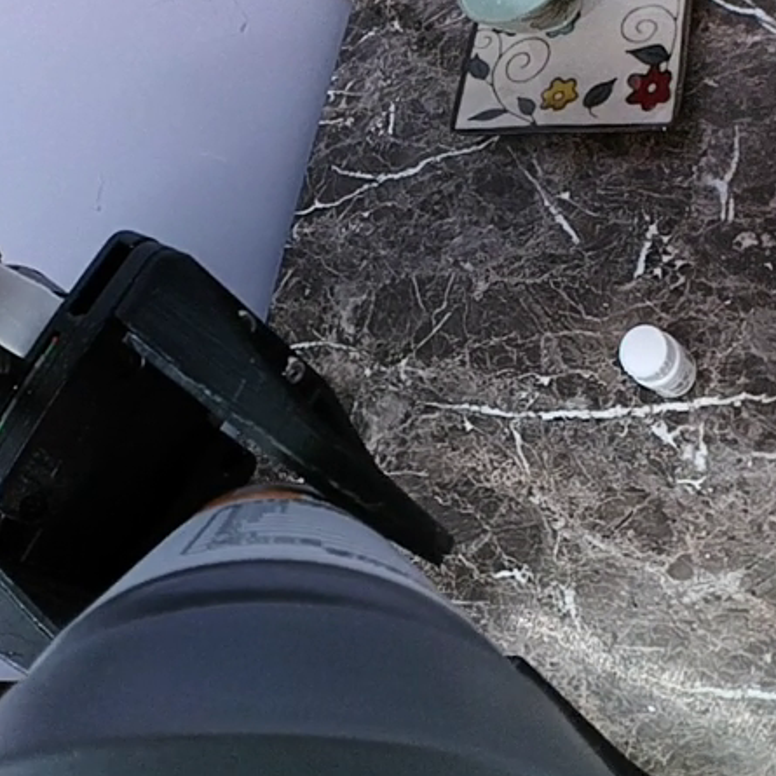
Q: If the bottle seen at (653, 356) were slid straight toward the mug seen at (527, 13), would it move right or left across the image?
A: Left.
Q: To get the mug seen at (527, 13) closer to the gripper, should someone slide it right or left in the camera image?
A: Left.
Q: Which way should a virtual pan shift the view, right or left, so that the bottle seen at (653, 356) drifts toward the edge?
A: Left.
